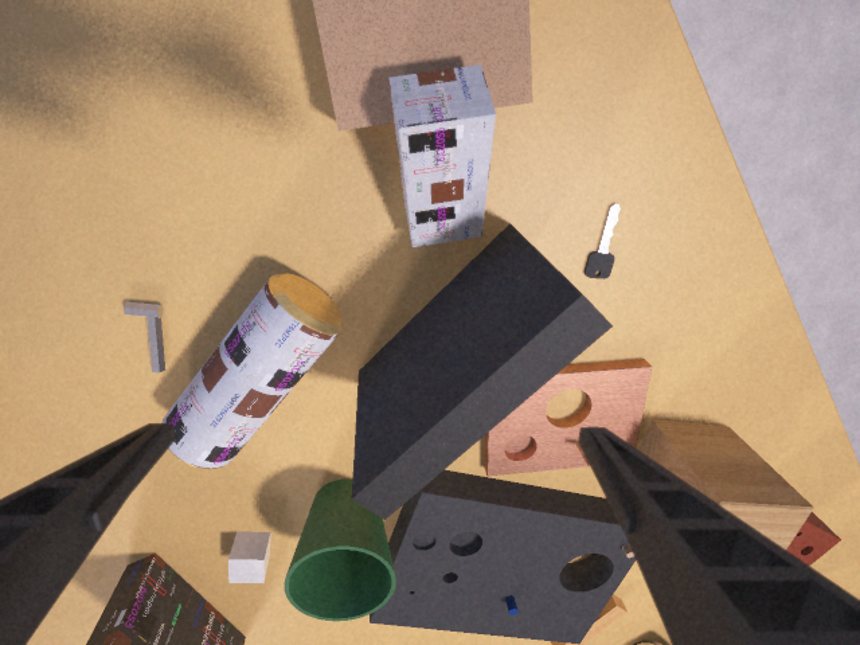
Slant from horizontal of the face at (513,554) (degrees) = 0°
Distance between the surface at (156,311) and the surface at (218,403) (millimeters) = 75 mm
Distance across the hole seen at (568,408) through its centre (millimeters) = 36 mm
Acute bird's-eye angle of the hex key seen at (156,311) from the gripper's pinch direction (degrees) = 82°
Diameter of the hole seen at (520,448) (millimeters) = 26 mm
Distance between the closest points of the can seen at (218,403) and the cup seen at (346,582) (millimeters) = 74 mm
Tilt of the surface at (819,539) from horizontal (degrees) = 1°
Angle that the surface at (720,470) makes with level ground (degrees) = 90°
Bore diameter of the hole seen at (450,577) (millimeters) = 13 mm
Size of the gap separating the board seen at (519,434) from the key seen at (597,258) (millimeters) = 69 mm
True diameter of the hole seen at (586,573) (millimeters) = 49 mm
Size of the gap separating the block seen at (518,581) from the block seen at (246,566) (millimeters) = 97 mm
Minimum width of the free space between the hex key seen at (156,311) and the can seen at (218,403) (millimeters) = 22 mm
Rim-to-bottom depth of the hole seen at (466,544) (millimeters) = 10 mm
